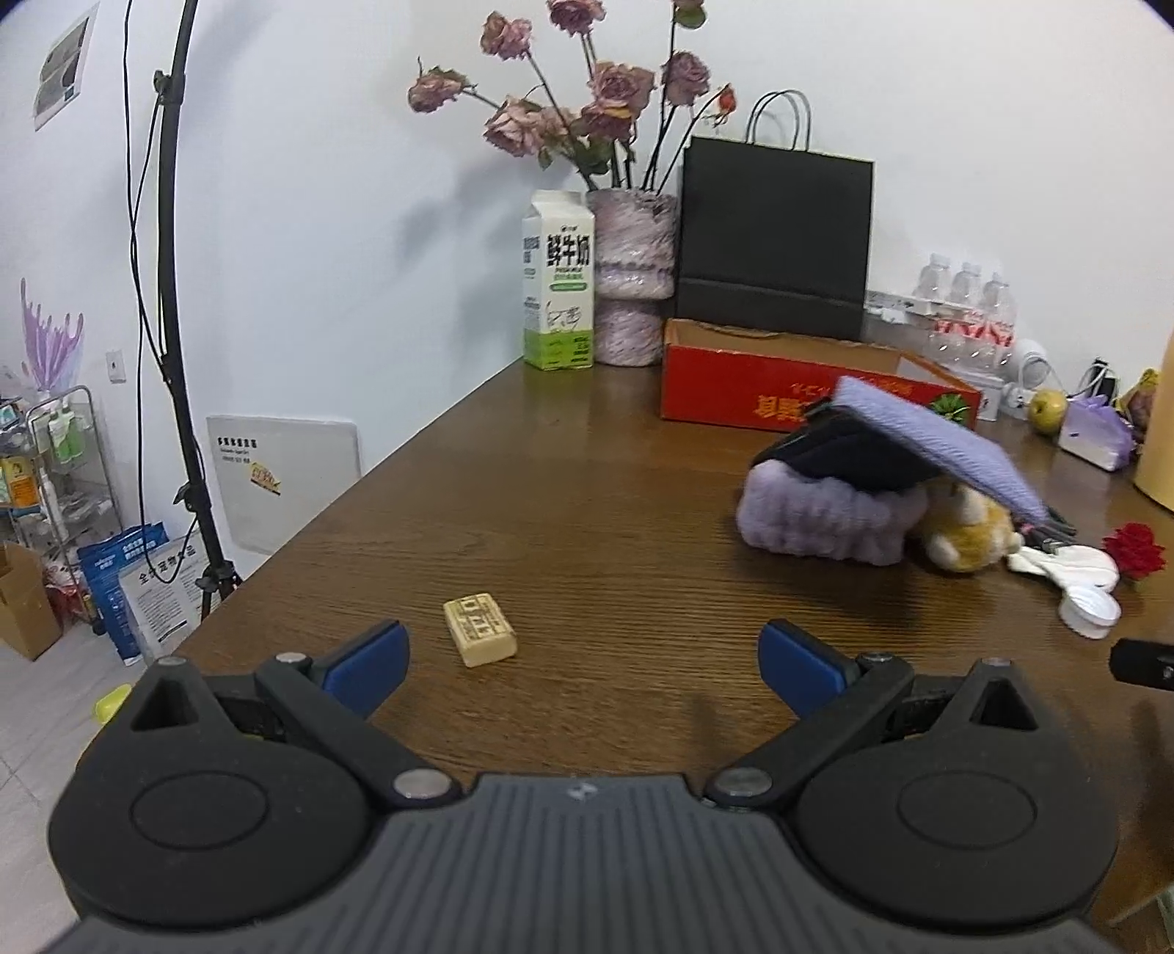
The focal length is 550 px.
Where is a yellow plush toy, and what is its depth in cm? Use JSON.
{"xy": [963, 531], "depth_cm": 24.8}
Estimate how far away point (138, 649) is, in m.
1.032
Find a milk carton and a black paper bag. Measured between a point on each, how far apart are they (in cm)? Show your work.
Milk carton: pixel (556, 227), depth ≈ 61.6 cm
Black paper bag: pixel (772, 243), depth ≈ 62.9 cm
Difference in the image plane ≈ 27.7 cm
Depth difference = 62.9 - 61.6 = 1.3 cm
Distance = √(difference in the image plane² + depth difference²) = √(27.7² + 1.3²) = 27.7 cm
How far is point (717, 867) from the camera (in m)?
0.045
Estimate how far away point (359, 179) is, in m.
0.774
